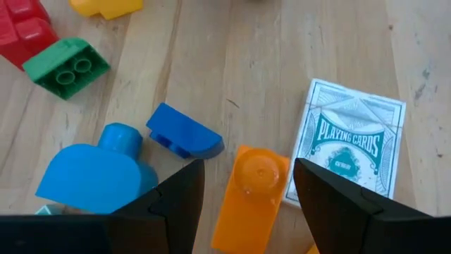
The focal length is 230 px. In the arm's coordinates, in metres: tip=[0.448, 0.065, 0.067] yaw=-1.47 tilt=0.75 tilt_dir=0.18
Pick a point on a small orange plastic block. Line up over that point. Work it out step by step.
Small orange plastic block: at (257, 180)
Spot straight below the gripper: (248, 170)
Error right in the image ≈ 0.004 m
Error up in the image ≈ -0.005 m
Image right, in the arm's axes = (cos(yaw), sin(yaw)) = (cos(-1.47), sin(-1.47)) = (0.101, -0.995)
Image up, in the arm's axes = (-sin(yaw), cos(yaw)) = (0.995, 0.101)
Move = error right × image right + error up × image up = 0.004 × (0.101, -0.995) + (-0.005) × (0.995, 0.101) = (-0.005, -0.004) m
New position = tip + move = (0.448, 0.065) + (-0.005, -0.004) = (0.443, 0.061) m
Length of the move = √((-0.005)² + (-0.004)²) = 0.006 m
Lined up before the move (within 0.02 m)? 0.006 < 0.02, so yes
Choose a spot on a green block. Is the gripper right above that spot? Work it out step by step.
Green block: at (69, 64)
Spot straight below the gripper: (248, 170)
Error right in the image ≈ -0.136 m
Error up in the image ≈ 0.089 m
Image right, in the arm's axes = (cos(yaw), sin(yaw)) = (cos(-1.47), sin(-1.47)) = (0.101, -0.995)
Image up, in the arm's axes = (-sin(yaw), cos(yaw)) = (0.995, 0.101)
Move = error right × image right + error up × image up = -0.136 × (0.101, -0.995) + 0.089 × (0.995, 0.101) = (0.075, 0.144) m
New position = tip + move = (0.448, 0.065) + (0.075, 0.144) = (0.523, 0.209) m
Length of the move = √(0.075² + 0.144²) = 0.162 m
Lined up (within 0.02 m)? 0.162 ≥ 0.02, so no
